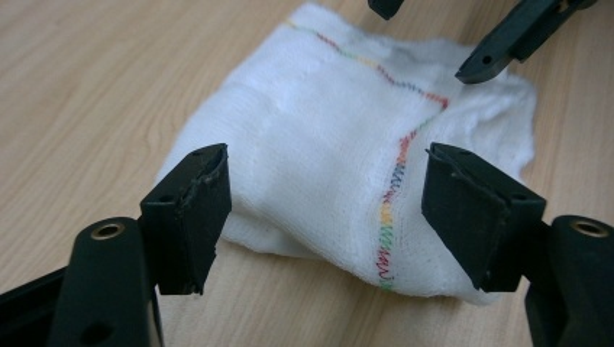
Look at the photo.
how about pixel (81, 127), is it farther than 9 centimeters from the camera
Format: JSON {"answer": true}
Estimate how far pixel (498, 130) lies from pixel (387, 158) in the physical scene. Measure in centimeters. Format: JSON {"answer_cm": 6.4}
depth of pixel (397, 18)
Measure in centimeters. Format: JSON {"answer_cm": 21.0}
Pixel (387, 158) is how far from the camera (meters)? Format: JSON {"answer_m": 0.122}
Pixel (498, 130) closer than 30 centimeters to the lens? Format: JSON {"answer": true}
